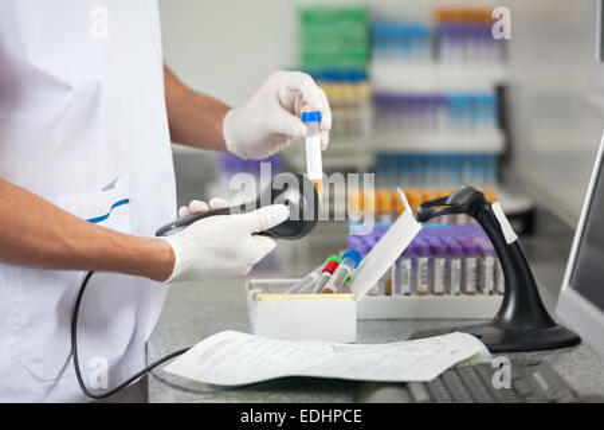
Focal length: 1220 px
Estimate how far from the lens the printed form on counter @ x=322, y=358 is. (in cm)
Depth: 107.3 centimetres.
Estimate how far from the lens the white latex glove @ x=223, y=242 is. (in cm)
Depth: 114.5 centimetres.
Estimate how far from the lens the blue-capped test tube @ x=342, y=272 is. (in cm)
Depth: 120.9 centimetres.
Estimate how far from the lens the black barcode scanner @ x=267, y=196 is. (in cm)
Depth: 117.3 centimetres.
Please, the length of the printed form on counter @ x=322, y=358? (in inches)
11.2 inches or so.
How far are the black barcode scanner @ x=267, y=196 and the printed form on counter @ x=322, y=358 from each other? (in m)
About 0.182 metres.
